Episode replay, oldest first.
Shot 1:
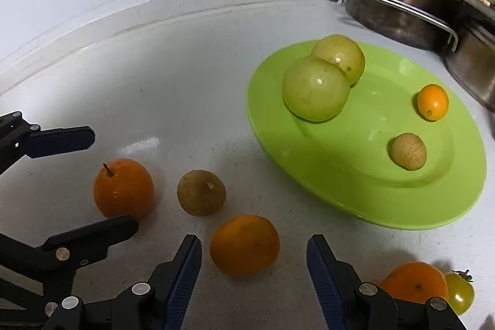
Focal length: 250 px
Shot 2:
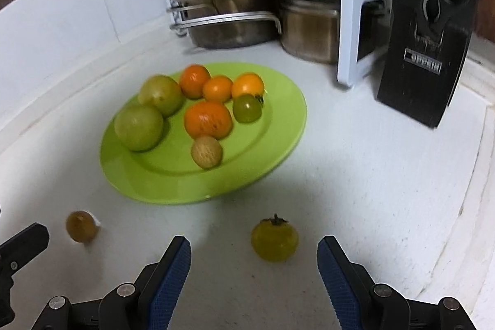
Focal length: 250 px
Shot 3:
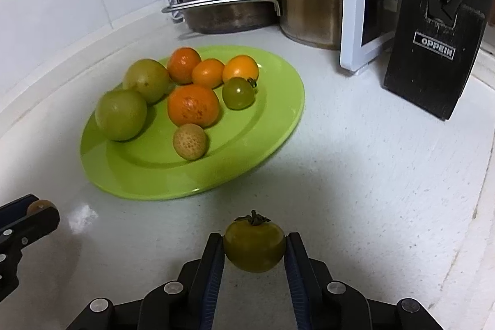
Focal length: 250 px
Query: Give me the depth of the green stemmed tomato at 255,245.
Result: 10.7 centimeters
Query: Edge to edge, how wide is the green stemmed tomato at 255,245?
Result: 2.9 centimeters
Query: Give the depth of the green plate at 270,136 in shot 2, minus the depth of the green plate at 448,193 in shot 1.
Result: 8.3 centimeters
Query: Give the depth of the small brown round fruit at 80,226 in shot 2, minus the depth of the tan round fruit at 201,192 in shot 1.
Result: 3.2 centimeters
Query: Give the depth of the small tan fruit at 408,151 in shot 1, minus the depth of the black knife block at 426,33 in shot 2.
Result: -2.6 centimeters
